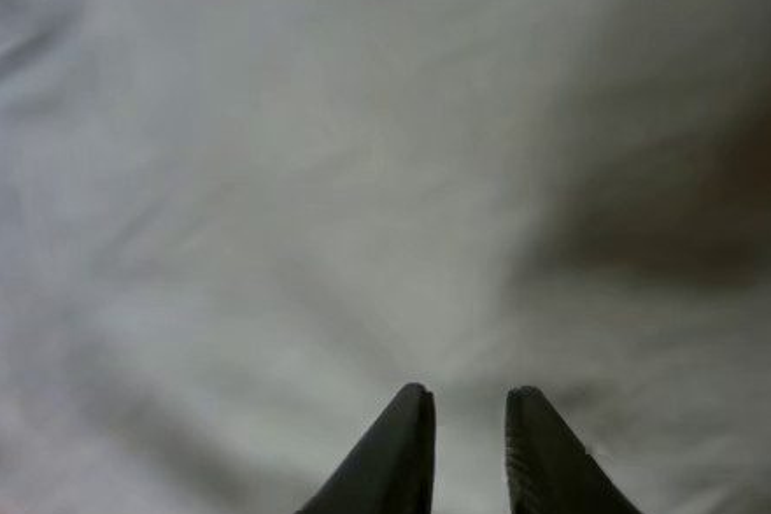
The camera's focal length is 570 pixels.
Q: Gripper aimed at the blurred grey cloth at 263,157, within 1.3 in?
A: No
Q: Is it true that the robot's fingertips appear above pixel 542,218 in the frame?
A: No
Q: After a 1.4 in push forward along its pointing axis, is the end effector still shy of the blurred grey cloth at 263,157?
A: Yes
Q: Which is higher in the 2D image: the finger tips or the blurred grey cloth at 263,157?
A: The blurred grey cloth at 263,157
